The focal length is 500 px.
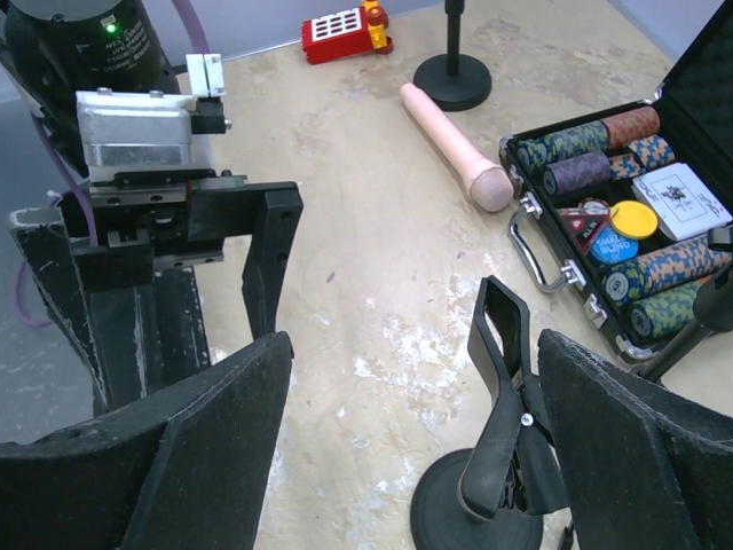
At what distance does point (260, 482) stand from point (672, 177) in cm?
57.4

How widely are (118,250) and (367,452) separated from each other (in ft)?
0.881

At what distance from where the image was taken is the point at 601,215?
0.518 m

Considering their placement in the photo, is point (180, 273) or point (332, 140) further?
point (332, 140)

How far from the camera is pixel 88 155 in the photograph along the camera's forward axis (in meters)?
0.216

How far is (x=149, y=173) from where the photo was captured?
0.267 m

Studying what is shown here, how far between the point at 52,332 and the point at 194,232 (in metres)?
0.344

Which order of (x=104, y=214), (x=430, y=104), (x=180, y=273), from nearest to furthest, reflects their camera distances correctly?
(x=104, y=214), (x=180, y=273), (x=430, y=104)

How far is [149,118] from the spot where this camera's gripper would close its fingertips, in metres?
0.155

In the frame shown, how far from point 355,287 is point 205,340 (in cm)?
16.3

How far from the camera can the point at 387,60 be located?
2.426 ft

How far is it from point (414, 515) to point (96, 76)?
1.236 feet

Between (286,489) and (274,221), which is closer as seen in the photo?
(274,221)

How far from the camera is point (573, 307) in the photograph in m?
0.493

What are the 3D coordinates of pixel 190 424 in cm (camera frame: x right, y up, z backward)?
(-3.0, -2.6, -8.8)

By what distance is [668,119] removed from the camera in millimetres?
565

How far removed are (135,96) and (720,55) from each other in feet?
1.959

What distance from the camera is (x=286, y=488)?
439 mm

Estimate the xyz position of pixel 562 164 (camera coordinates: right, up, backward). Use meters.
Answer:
(0.219, 0.123, -0.535)

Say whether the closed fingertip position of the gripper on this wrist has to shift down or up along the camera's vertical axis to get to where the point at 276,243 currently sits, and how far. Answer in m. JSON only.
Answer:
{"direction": "up", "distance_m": 0.047}

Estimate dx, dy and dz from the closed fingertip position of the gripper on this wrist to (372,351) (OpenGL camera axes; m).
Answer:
(-0.006, -0.048, -0.350)

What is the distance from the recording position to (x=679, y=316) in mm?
427

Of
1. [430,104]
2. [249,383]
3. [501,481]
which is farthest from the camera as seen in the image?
[430,104]

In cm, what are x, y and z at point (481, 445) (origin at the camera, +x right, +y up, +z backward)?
(3.7, -5.4, -15.4)

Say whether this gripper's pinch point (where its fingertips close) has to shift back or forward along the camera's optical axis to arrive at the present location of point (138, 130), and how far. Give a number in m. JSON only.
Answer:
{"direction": "forward", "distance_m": 0.070}

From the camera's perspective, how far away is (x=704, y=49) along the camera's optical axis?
1.745 feet

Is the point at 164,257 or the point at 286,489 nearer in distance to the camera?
the point at 164,257
